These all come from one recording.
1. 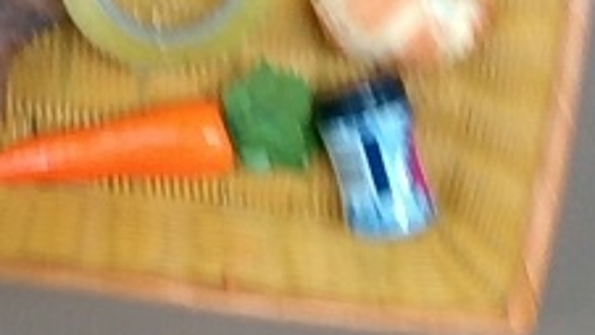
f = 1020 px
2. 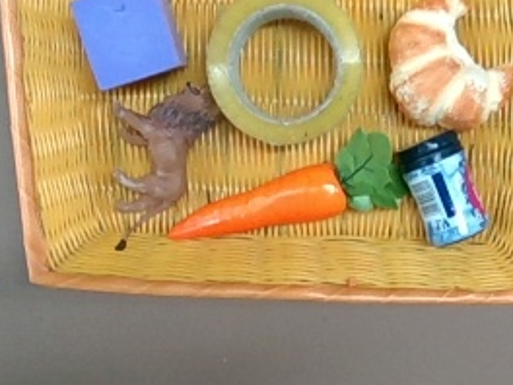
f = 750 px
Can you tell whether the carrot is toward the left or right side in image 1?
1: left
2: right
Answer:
1: left
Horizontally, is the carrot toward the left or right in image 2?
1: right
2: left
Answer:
1: right
